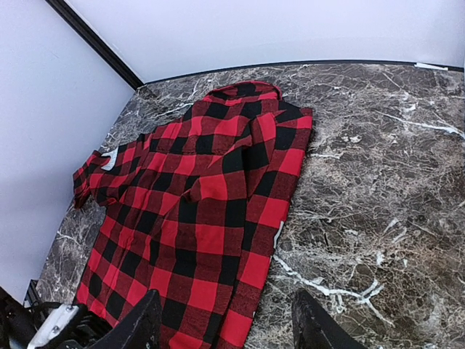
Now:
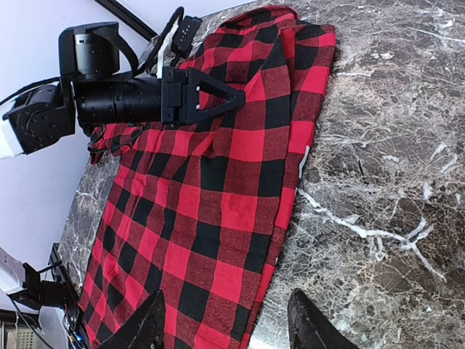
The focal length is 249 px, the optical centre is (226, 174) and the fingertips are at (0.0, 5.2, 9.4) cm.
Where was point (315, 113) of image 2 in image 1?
[290, 193]
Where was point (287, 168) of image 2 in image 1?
[263, 239]
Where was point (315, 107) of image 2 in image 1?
[290, 188]
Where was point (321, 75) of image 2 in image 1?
[297, 157]
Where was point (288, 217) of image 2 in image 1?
[264, 278]
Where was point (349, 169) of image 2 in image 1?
[317, 240]
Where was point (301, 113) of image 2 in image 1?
[277, 192]
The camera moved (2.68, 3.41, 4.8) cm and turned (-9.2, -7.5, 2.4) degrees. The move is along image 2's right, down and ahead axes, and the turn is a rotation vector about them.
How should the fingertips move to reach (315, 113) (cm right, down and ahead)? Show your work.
In image 1: (290, 193)
Lens distortion: too large to triangulate
Depth: about 24.8 cm
Right of the camera: about 9.5 cm
Down from the camera: about -6.5 cm
Offset = (right, down, depth) - fingertips = (9.5, -6.5, 24.8) - (0.0, 5.2, 9.4) = (9.5, -11.7, 15.4) cm
If I closed now, would that point be between the fingertips? no
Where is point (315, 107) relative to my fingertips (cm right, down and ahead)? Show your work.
In image 1: (290, 188)
Lens distortion: too large to triangulate
Depth: about 24.9 cm
Right of the camera: about 9.6 cm
Down from the camera: about -7.2 cm
Offset = (right, down, depth) - fingertips = (9.6, -7.2, 24.9) - (0.0, 5.2, 9.4) = (9.6, -12.4, 15.5) cm
If I closed now, would that point be between the fingertips? no
